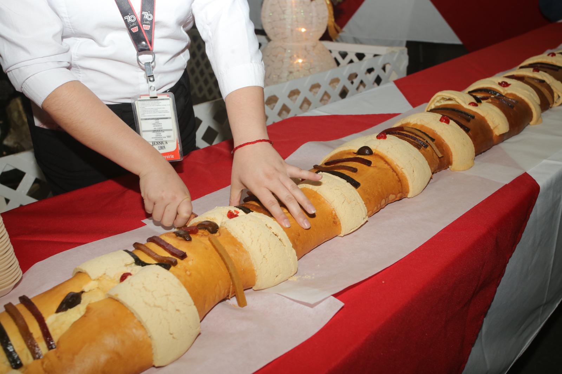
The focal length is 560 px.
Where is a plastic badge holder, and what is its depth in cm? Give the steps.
Pixel: (158, 123)
Endpoints: (145, 94), (176, 160)
Apparent size = √((176 - 145)² + (160 - 94)²) = 73 px
True size ≈ 13.6 cm
Depth = focal length · true size / apparent size = 560 · 13.6 / 73 = 104.3 cm
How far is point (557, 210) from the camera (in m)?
1.113
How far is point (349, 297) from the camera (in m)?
0.810
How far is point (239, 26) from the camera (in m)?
0.992
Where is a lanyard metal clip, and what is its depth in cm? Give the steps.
Pixel: (149, 75)
Endpoints: (137, 53), (154, 97)
Apparent size = √((154 - 137)² + (97 - 53)²) = 47 px
True size ≈ 8.6 cm
Depth = focal length · true size / apparent size = 560 · 8.6 / 47 = 102.5 cm
